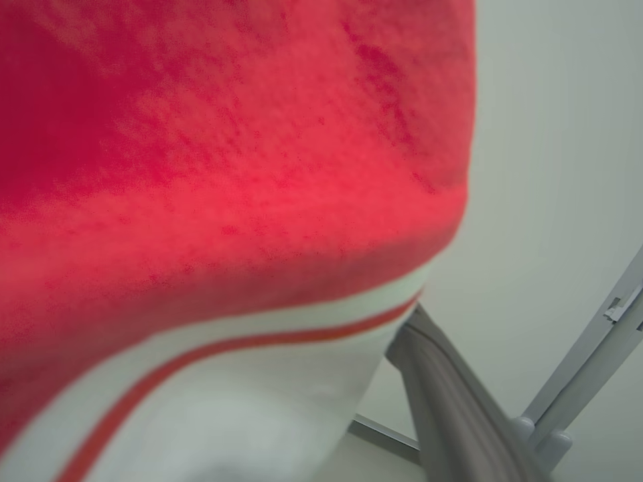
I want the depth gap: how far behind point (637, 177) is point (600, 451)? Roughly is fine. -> Around 4in
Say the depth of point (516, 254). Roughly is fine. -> Around 21in
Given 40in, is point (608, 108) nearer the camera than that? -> Yep
